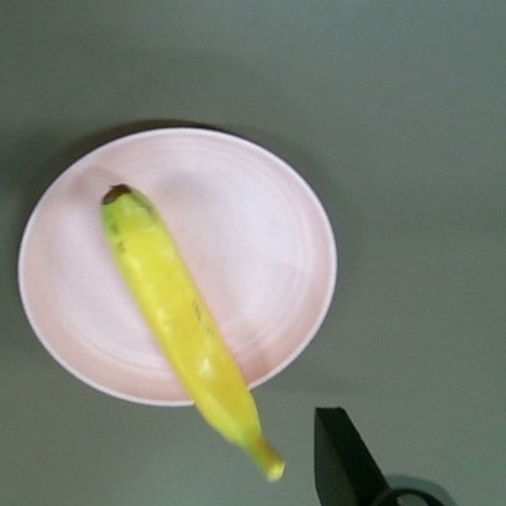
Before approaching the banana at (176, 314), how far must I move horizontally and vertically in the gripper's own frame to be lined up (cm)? right by 1.1 cm / down by 2.9 cm
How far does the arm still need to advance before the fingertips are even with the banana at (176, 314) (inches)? 7.6 in
